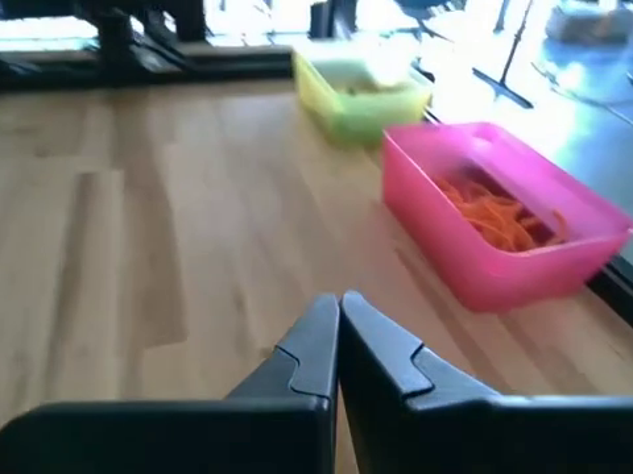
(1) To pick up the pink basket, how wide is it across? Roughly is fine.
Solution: approximately 19 centimetres
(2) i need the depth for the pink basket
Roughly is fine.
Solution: approximately 29 centimetres
